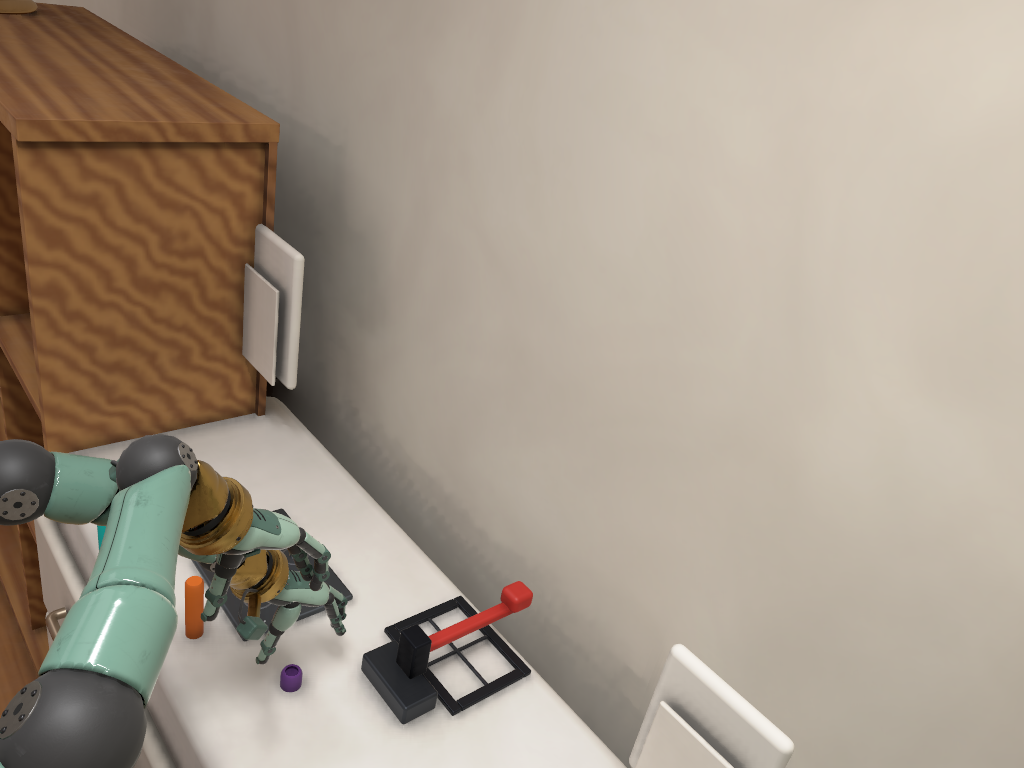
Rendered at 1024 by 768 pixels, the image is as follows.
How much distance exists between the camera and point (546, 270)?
1089mm

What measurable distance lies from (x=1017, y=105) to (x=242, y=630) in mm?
831

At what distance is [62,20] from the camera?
1.698m

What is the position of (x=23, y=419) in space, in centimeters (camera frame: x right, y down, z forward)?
(-103.3, 7.5, 173.0)

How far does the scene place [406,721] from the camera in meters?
0.978

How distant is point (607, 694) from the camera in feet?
3.778

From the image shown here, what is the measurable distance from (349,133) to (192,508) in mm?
931

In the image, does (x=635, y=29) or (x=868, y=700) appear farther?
(x=635, y=29)

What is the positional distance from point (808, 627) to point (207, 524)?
0.624 m

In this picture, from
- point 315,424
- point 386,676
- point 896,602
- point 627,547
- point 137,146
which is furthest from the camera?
point 315,424

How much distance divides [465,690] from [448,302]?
0.567 metres

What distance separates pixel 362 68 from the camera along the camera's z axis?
1.334 meters

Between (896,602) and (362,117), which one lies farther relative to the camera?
(362,117)

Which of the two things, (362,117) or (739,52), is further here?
(362,117)

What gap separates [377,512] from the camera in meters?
1.323

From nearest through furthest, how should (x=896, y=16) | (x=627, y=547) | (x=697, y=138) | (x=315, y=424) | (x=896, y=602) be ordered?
(x=896, y=16)
(x=896, y=602)
(x=697, y=138)
(x=627, y=547)
(x=315, y=424)

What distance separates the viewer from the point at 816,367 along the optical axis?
81.6 cm

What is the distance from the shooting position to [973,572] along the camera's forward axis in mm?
735

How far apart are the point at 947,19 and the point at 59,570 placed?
1338 millimetres

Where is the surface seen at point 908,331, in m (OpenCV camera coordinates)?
(0.359, -0.048, 0.741)

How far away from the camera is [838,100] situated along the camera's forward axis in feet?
2.464

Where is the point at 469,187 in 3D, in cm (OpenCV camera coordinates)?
(-6.1, -28.4, 118.0)

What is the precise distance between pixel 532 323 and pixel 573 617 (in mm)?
427
